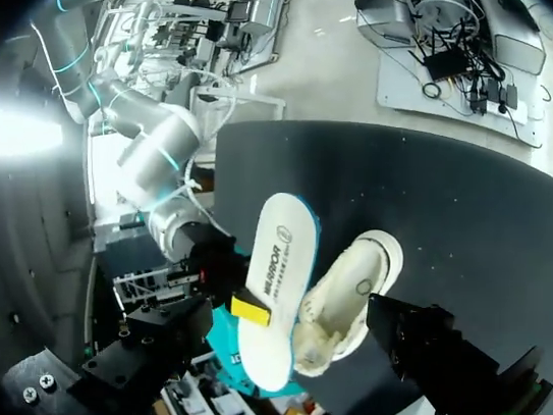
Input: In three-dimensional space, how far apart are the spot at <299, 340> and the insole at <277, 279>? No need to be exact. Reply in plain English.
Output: The spot at <299, 340> and the insole at <277, 279> are 159 mm apart.
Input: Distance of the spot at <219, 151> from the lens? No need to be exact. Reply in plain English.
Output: Measured from the camera, the spot at <219, 151> is 671 mm away.
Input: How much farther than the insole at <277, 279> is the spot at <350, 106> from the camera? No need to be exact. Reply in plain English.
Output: The range offset of the spot at <350, 106> beyond the insole at <277, 279> is 869 mm.
